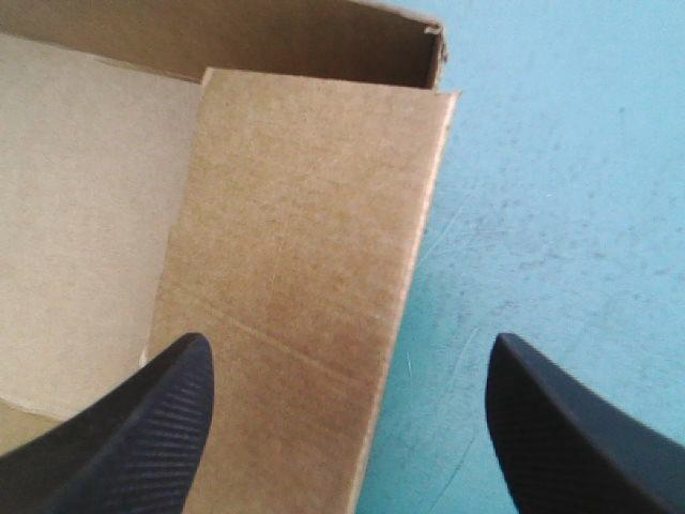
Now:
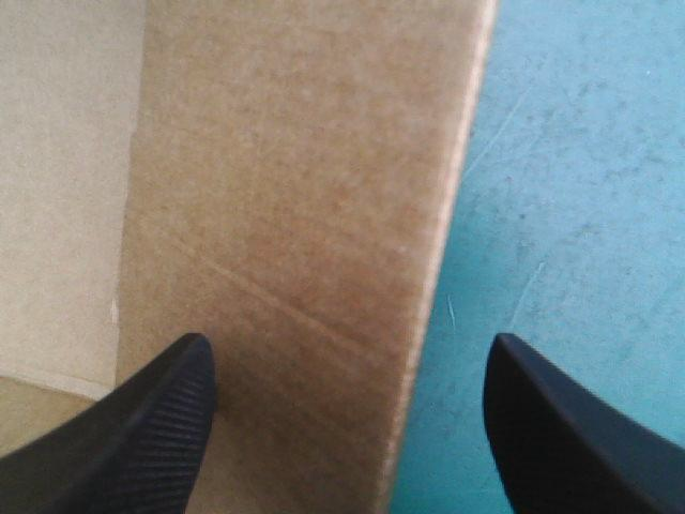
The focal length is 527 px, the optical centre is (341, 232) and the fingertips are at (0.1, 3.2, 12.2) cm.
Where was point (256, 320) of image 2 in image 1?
[271, 363]
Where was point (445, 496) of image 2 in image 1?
out of view
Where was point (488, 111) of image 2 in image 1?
[437, 216]
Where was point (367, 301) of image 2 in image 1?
[353, 349]
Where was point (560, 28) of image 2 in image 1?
[487, 162]
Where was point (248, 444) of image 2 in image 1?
[261, 451]
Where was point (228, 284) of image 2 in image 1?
[250, 337]
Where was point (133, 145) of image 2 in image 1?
[172, 234]
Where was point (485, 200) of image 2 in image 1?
[435, 280]
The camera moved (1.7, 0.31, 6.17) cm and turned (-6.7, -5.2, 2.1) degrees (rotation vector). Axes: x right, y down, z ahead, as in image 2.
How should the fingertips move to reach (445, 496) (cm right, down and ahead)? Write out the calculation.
In image 1: out of view, so can't triangulate
Estimated depth: about 20.8 cm
Right of the camera = (x - centre x) * depth / focal length = (445 - 341) * 20.8 / 527 = 4.1 cm
Down from the camera = (y - centre y) * depth / focal length = (496 - 232) * 20.8 / 527 = 10.4 cm
Offset = (right, down, depth) - fingertips = (4.1, 10.4, 20.8) - (0.1, 3.2, 12.2) = (4.0, 7.2, 8.6) cm
Between the fingers? no
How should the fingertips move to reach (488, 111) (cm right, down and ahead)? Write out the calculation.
In image 1: (437, 216)
Lens distortion: small
With the camera's turn undone = (437, 216) rotated by (6.7, 5.2, -2.1) degrees = (487, 148)
Shift in y = 148 - 111 = 37 px
Pixels from centre = 148 - 232 = -84 px
Depth = (focal length * move down - pixels from centre * move ahead) / shift = (527 * 0.31 - (-84) * 6.17) / 37 = (163.37 - (-518.28)) / 37 = 681.65 / 37 = 18.4 cm
Right of the camera = (x - centre x) * depth / focal length = (488 - 341) * 18.4 / 527 = 5.1 cm
Down from the camera = (y - centre y) * depth / focal length = (111 - 232) * 18.4 / 527 = -4.2 cm
Offset = (right, down, depth) - fingertips = (5.1, -4.2, 18.4) - (0.1, 3.2, 12.2) = (5.0, -7.4, 6.2) cm
Between the fingers? no
